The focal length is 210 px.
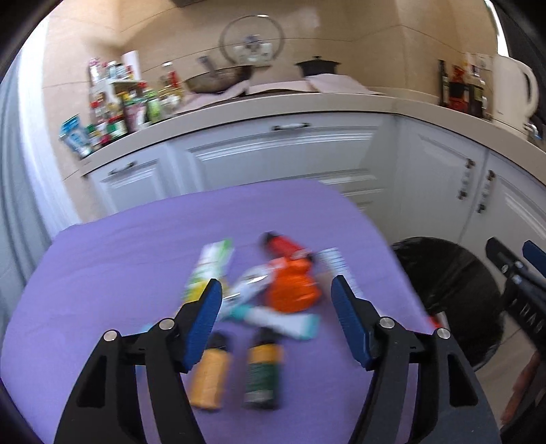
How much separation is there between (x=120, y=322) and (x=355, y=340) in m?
0.249

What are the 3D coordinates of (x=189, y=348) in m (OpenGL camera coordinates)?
(-0.033, -0.046, -0.067)

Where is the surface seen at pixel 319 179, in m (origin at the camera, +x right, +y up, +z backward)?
(0.155, 0.181, -0.725)

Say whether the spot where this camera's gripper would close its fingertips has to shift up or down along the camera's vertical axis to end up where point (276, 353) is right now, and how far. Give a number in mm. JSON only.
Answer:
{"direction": "down", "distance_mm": 58}

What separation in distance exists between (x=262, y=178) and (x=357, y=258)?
1.735 feet

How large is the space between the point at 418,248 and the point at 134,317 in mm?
469

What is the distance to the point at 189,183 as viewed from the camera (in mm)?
668

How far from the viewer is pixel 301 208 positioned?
325mm

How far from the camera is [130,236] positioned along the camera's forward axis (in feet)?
1.054

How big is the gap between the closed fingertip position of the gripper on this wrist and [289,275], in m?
0.050

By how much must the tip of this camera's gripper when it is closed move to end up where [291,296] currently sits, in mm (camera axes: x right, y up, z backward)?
(13, -22, -40)

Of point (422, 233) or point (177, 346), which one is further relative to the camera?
point (422, 233)

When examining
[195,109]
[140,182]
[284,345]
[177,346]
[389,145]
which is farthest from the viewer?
[389,145]

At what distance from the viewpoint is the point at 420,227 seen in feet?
2.070

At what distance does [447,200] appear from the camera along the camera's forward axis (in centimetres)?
47.1

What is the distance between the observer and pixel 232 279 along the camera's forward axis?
0.741ft

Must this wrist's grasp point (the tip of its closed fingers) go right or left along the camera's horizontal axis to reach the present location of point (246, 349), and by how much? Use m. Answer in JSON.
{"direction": "left", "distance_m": 0.025}

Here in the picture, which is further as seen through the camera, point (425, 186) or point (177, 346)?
point (425, 186)

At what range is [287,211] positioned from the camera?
323 mm

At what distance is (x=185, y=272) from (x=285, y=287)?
0.140m

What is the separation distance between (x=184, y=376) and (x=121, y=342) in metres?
0.113

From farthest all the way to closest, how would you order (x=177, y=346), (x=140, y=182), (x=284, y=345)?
(x=140, y=182), (x=284, y=345), (x=177, y=346)

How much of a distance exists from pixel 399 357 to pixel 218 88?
0.888 meters

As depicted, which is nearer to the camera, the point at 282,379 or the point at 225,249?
the point at 282,379

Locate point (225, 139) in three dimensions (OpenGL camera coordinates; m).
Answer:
(-0.157, 0.280, -0.595)

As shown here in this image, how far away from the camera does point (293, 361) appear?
14.4 centimetres

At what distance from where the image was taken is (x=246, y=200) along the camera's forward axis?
366 millimetres
